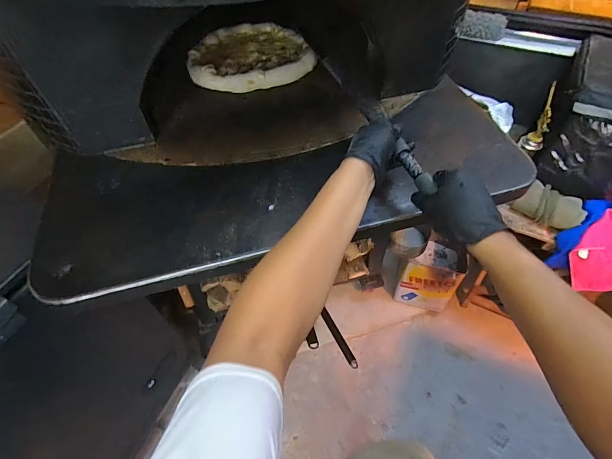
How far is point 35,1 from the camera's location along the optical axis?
18.48 inches

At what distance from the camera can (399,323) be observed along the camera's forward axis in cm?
156.1

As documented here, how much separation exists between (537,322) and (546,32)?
1.272 metres

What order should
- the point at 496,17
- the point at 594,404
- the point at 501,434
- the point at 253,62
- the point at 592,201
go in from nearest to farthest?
the point at 594,404, the point at 253,62, the point at 592,201, the point at 496,17, the point at 501,434

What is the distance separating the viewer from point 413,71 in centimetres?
70.1

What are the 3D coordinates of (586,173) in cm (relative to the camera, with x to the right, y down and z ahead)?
(85.3, -17.2, 102.9)

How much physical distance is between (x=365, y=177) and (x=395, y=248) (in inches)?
35.75

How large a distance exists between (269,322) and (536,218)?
1.061 metres

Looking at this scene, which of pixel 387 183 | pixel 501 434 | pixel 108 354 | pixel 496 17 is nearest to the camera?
pixel 387 183

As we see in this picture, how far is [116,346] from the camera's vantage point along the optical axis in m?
0.916

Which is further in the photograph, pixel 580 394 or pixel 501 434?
pixel 501 434

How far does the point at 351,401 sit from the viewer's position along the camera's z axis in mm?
1406

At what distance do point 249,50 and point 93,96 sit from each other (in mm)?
402

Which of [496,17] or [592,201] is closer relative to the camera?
[592,201]

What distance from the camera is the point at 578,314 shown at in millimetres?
299

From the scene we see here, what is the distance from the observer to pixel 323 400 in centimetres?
140.1

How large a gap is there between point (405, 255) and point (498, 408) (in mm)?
733

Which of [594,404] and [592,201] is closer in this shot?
[594,404]

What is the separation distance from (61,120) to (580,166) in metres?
1.324

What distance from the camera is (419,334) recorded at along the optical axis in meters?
1.485

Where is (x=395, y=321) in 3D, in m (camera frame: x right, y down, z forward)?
(0.412, 0.424, 1.573)

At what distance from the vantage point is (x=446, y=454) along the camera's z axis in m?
1.248

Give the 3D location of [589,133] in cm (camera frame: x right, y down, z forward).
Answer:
(80.2, -27.3, 95.7)
